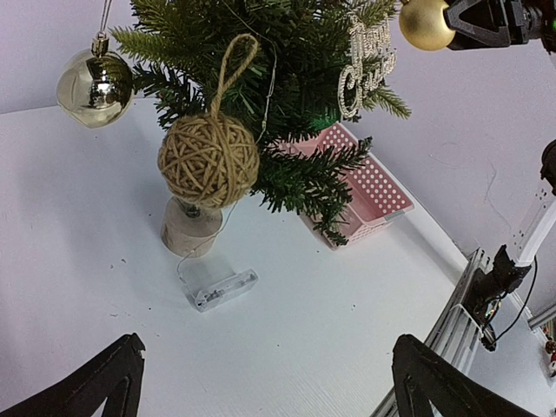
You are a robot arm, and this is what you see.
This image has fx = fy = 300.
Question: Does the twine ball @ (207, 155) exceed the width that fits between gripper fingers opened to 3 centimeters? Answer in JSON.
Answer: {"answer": true}

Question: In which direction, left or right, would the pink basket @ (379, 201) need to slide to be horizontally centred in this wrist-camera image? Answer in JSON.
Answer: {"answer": "left"}

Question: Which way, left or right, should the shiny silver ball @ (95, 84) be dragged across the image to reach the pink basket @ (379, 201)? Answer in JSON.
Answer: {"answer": "right"}

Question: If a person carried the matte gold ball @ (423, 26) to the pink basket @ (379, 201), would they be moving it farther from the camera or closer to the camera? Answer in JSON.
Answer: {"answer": "farther"}

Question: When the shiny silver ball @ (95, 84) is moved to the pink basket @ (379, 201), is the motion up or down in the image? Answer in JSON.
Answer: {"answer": "down"}

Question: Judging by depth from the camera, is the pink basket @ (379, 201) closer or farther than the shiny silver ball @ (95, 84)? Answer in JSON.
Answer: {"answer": "farther"}

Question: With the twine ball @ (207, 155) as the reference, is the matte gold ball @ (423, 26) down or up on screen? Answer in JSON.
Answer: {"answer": "up"}

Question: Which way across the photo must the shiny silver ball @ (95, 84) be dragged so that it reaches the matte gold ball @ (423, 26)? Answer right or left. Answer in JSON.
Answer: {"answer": "right"}

